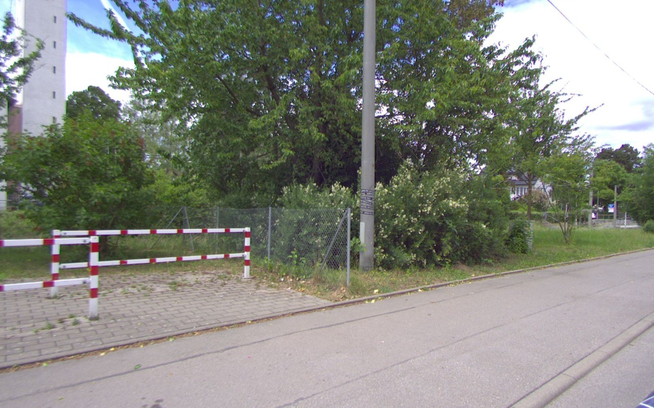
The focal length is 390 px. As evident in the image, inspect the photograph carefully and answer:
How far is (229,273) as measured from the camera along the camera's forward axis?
7.82 m

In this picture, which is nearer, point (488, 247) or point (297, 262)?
point (297, 262)

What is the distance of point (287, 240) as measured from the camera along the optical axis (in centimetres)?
867

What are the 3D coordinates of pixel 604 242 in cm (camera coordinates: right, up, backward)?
(1166, -157, -1623)

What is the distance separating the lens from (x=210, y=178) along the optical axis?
1200 cm

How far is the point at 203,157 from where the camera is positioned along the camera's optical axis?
12.4m

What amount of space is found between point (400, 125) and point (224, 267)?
4.75 metres

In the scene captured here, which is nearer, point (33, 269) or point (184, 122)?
point (33, 269)

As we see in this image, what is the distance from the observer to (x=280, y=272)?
7.53 meters

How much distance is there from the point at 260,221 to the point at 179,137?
6.74m

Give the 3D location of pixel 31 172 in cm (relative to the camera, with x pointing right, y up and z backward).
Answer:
(-534, 55, -728)

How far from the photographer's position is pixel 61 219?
7.81 meters

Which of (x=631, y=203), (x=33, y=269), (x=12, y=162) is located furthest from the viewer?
(x=631, y=203)

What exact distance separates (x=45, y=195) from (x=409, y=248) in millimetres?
7781

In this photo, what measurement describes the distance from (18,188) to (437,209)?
8749 millimetres

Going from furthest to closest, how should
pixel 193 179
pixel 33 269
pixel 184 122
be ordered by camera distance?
1. pixel 184 122
2. pixel 193 179
3. pixel 33 269

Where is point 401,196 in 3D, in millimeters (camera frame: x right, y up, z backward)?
(1654, 165, -8646)

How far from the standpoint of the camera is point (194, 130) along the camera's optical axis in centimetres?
1420

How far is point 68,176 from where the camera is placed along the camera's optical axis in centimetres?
898

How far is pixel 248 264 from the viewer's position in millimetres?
7332

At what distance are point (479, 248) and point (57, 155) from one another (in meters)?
9.88

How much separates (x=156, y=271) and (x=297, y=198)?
3227mm

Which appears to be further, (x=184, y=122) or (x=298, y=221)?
(x=184, y=122)
